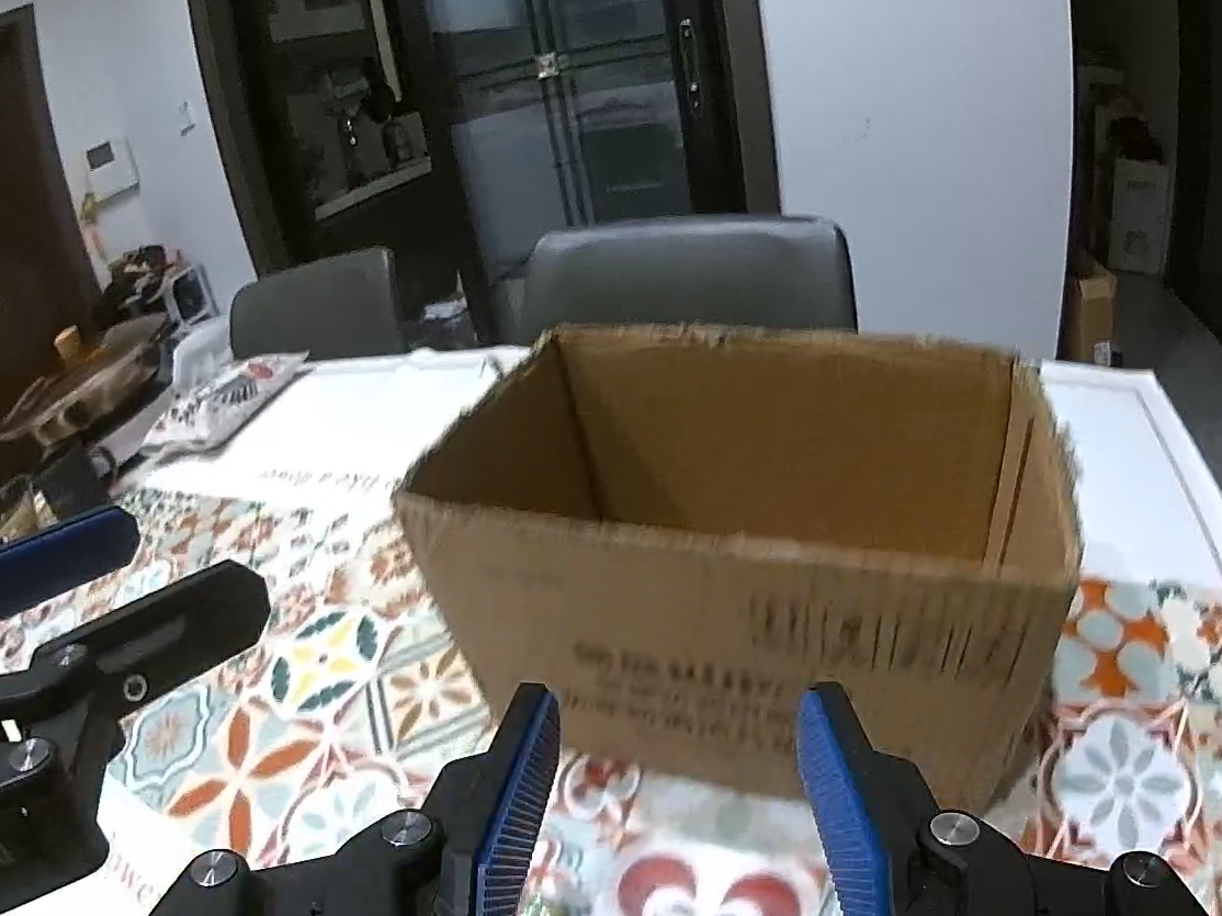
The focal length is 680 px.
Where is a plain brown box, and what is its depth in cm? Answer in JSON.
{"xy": [682, 541], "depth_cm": 19.2}
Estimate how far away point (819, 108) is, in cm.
110.6
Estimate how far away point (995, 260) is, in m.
1.192
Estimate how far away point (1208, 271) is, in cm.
214.0
